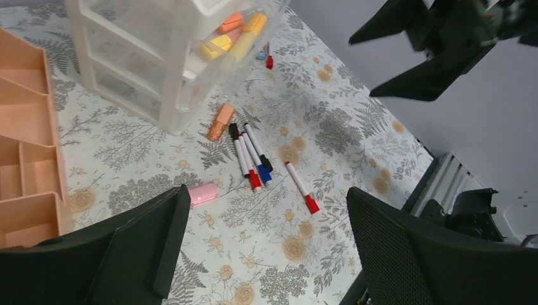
Which side of the gripper, right or left, faces toward the marker @ (313, 206) in the camera image?
right
To swap the orange highlighter @ (226, 111) and the marker @ (313, 206), which way should someone at the camera slide the marker @ (313, 206), right or left?
left
If the pink highlighter @ (204, 193) slid a bit leftward in the camera's view, would the room between it and the gripper become smaller or larger?
larger
